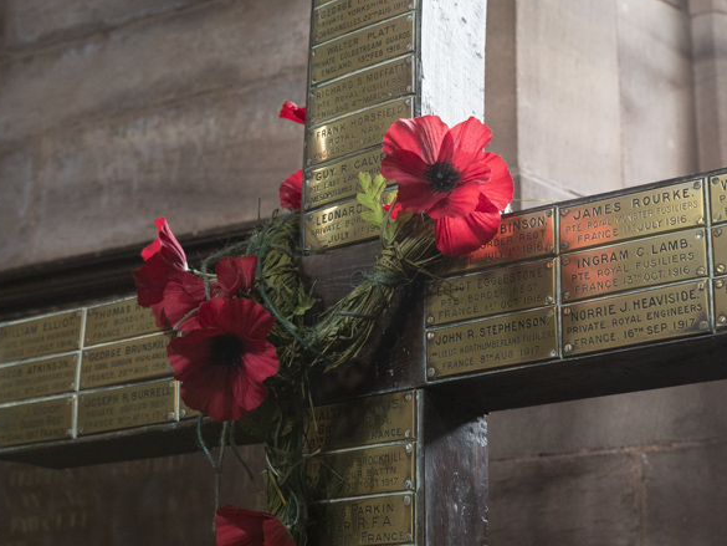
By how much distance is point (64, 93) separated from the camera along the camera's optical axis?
380 cm

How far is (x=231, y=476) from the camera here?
120 inches

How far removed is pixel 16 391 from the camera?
2396 millimetres

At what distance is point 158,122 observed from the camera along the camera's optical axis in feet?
11.7

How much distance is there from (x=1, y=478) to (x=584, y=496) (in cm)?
156

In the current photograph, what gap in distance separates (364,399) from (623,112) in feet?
5.29

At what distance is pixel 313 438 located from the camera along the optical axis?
202 centimetres

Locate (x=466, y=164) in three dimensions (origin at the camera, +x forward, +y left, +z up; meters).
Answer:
(1.88, -0.15, 0.15)

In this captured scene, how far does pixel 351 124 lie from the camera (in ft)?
6.96

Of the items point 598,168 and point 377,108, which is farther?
point 598,168

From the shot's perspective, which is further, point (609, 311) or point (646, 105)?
point (646, 105)

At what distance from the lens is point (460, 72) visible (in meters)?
2.14

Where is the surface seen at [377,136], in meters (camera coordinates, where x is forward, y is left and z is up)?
(2.07, -0.02, 0.21)

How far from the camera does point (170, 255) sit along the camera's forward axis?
211cm

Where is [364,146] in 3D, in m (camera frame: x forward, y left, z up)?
(2.09, 0.00, 0.20)

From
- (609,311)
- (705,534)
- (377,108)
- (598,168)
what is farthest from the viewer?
(598,168)

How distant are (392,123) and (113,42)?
1.93 meters

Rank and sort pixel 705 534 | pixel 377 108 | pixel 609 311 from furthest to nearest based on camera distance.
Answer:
pixel 705 534, pixel 377 108, pixel 609 311

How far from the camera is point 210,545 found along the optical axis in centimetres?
306

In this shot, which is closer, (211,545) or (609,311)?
(609,311)

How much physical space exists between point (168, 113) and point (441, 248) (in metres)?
1.85

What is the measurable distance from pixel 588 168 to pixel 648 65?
1.58ft

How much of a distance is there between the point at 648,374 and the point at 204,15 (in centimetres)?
213
